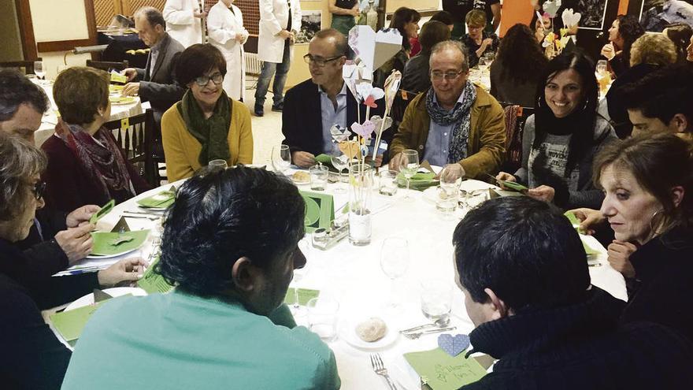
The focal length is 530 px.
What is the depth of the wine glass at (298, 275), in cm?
177.7
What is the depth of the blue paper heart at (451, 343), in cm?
143.4
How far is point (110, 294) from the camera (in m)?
1.642
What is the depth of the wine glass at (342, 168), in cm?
261.7
